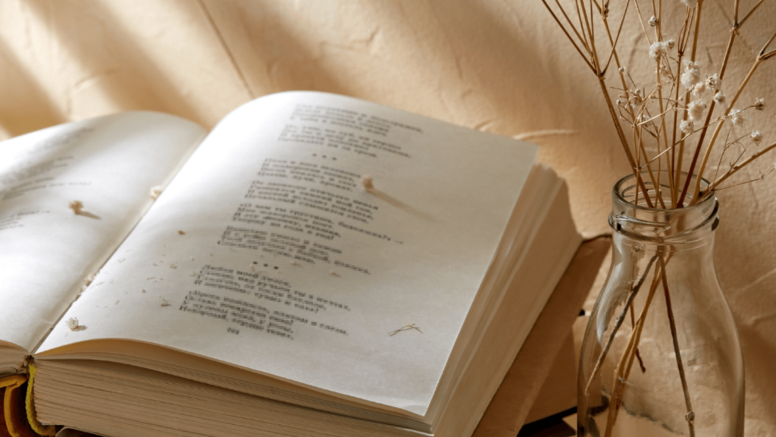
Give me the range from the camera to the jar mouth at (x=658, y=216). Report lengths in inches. 12.1 inches
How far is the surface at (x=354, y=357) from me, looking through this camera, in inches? 14.0 inches
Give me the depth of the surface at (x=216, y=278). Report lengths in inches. 15.1 inches
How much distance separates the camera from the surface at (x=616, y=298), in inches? 13.3 inches
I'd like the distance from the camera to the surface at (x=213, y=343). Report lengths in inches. 13.9 inches
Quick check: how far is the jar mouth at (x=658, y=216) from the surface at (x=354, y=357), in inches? 5.2 inches
